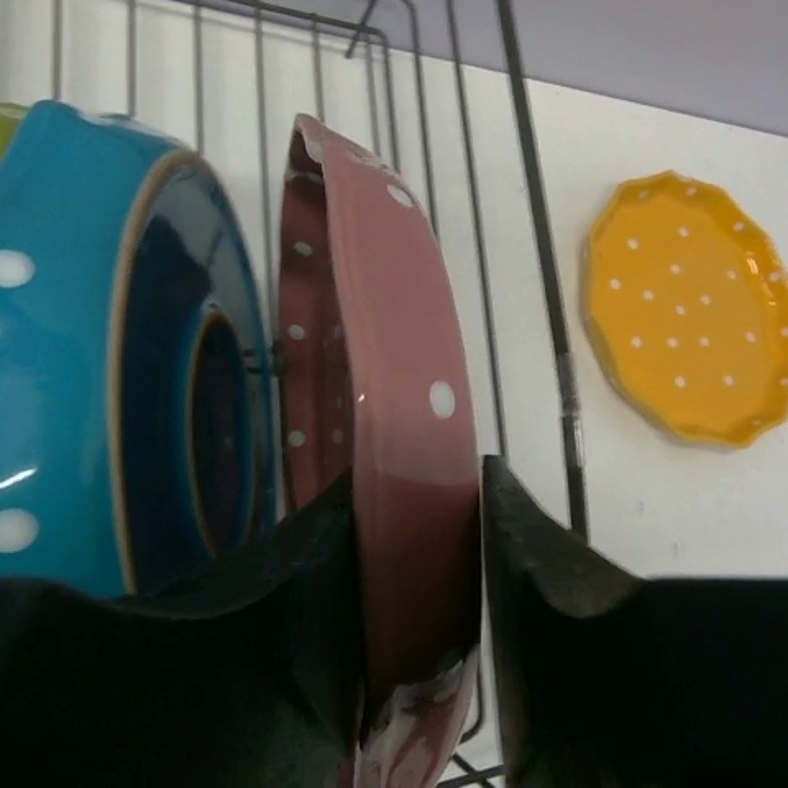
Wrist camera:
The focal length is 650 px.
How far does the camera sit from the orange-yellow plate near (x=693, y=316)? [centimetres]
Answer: Looking through the camera, the orange-yellow plate near (x=693, y=316) is about 44.9 cm away.
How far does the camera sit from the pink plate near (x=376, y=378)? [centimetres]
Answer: Looking through the camera, the pink plate near (x=376, y=378) is about 11.4 cm away.
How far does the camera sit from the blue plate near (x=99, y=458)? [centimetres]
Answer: Looking through the camera, the blue plate near (x=99, y=458) is about 11.8 cm away.
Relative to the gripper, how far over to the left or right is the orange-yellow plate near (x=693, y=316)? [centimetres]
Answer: The left/right gap between the gripper fingers and the orange-yellow plate near (x=693, y=316) measures 17.1 cm to the right.
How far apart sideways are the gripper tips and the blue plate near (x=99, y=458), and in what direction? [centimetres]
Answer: The side-to-side move that centers the gripper on the blue plate near (x=99, y=458) is 5.9 cm to the left.
